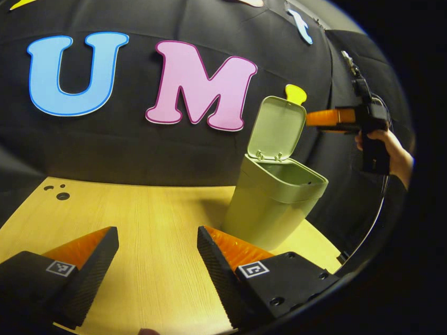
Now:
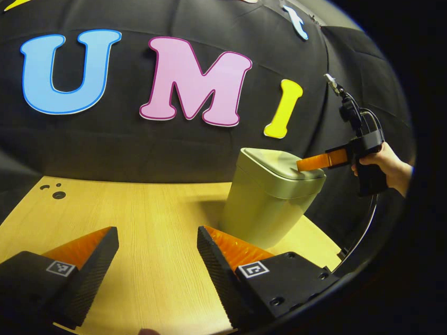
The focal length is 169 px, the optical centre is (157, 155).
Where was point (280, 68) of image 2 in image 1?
[285, 73]
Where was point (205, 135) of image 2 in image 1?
[209, 139]
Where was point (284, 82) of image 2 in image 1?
[289, 87]
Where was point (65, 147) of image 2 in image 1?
[71, 148]
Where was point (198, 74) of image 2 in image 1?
[204, 79]
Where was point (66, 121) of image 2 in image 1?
[72, 123]
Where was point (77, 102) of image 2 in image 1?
[83, 104]
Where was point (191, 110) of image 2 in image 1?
[196, 114]
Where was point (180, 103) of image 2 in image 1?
[186, 108]
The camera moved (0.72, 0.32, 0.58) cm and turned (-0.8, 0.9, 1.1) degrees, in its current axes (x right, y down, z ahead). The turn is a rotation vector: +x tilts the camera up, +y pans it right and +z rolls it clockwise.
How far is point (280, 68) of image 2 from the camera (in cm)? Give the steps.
Match in image 1: (285, 73)
Lens distortion: too large to triangulate
Depth ≈ 44.6 cm
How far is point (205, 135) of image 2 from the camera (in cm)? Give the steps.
Match in image 1: (209, 139)
Lens distortion: small
With the camera's turn undone = (209, 139) rotated by (0.8, -0.9, -1.1) degrees = (206, 136)
Parallax in x = 206 - 205 = 1 px, too small to triangulate
Depth ≈ 55.7 cm
